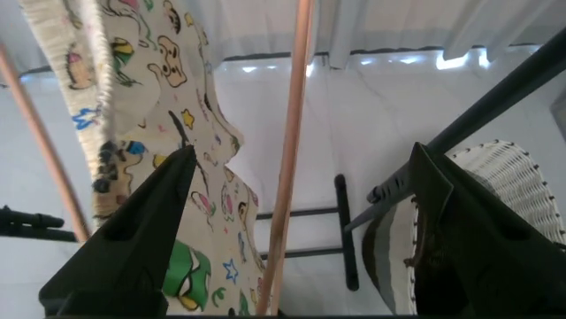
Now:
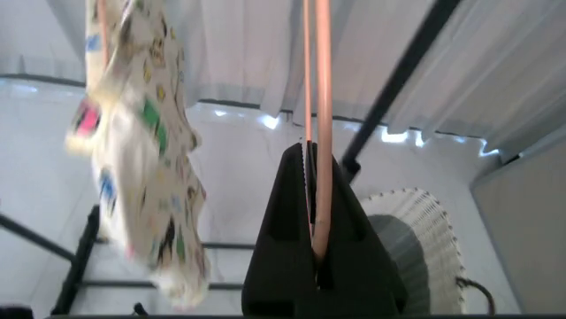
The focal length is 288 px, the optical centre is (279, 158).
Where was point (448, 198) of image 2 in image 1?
[523, 127]
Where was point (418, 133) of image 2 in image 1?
[483, 51]
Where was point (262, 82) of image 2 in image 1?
[289, 26]
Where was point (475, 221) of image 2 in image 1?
[558, 150]
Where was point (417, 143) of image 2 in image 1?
[482, 63]
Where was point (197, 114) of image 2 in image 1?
[225, 75]
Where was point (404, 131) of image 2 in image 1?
[465, 53]
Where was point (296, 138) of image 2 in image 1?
[338, 84]
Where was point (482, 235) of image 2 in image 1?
out of view
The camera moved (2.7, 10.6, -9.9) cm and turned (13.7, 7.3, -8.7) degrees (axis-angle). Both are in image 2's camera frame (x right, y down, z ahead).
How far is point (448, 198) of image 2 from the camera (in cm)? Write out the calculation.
In image 1: (523, 127)
Lens distortion: too large to triangulate
Depth ≈ 129.3 cm
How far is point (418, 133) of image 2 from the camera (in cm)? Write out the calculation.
In image 1: (483, 51)
Lens distortion: small
With the camera's turn undone = (483, 51) rotated by (-13.7, -7.3, 8.7) degrees = (432, 154)
Disparity in y = 154 − 133 = 21 px
Pixels from centre = 154 − 158 = -4 px
Depth = (focal length × move down − pixels from centre × move ahead) ÷ disparity = (288 × 10.6 − (-4) × (-9.9)) ÷ 21 = (3052.8 − 39.6) ÷ 21 = 3013.2 ÷ 21 = 143.5 cm
